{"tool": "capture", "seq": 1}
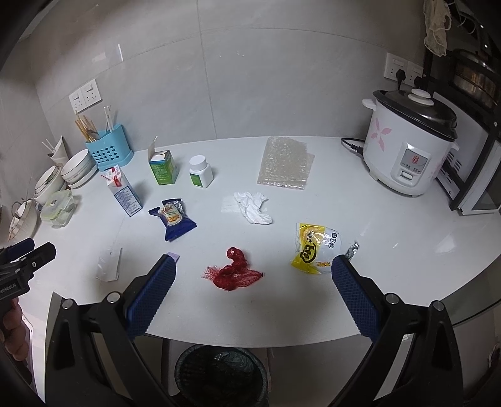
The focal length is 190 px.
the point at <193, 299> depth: 0.27 m
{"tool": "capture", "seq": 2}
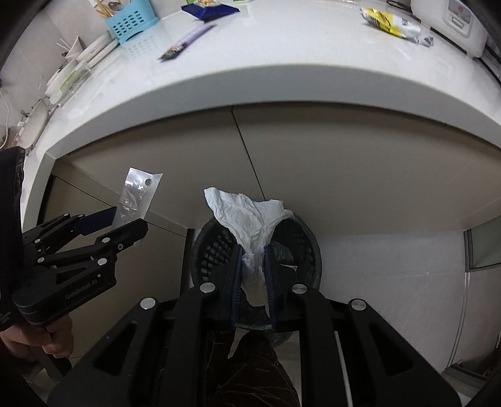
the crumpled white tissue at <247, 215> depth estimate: 0.13 m
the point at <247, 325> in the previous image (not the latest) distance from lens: 0.24 m
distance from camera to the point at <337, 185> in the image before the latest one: 0.42 m
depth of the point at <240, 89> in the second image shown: 0.13 m
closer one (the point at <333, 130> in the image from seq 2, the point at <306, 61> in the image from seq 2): the point at <306, 61> in the image from seq 2
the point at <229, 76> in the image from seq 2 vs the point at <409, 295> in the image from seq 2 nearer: the point at <229, 76> in the image from seq 2
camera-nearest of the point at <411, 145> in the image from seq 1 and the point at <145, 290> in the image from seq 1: the point at <145, 290> in the image from seq 1
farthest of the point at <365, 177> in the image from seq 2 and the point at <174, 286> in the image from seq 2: the point at <174, 286> in the image from seq 2
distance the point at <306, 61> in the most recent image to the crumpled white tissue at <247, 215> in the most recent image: 0.12 m
